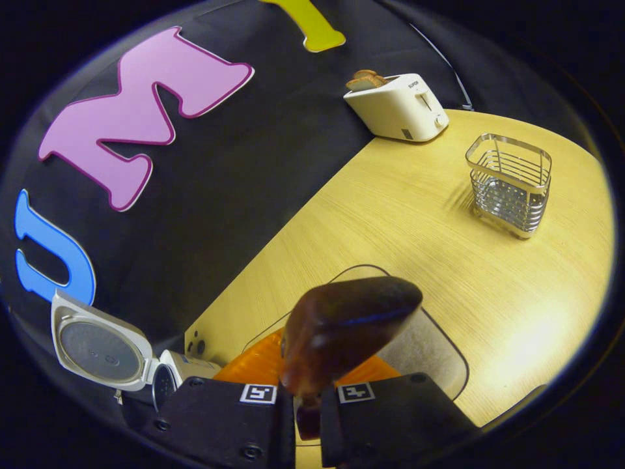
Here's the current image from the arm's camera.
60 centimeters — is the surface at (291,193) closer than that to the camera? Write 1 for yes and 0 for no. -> 1
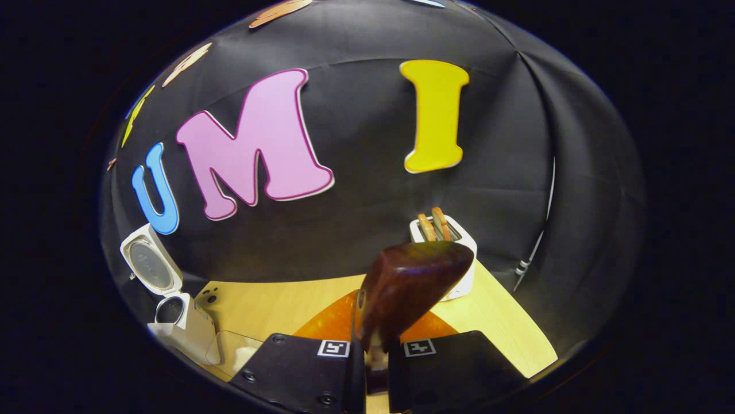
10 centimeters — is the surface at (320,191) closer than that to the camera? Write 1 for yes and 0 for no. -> 0
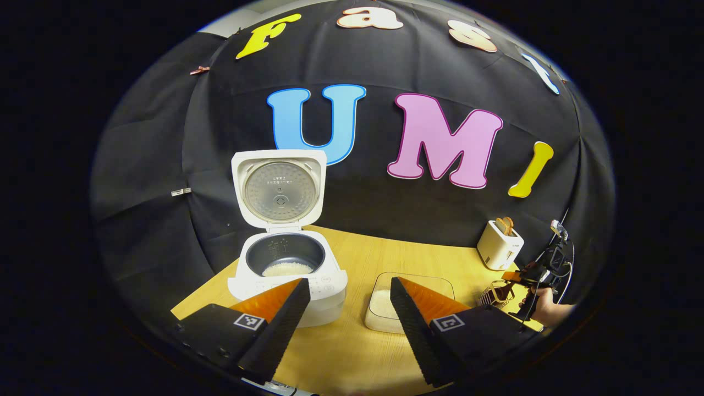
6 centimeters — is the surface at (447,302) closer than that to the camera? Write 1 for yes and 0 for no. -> 0
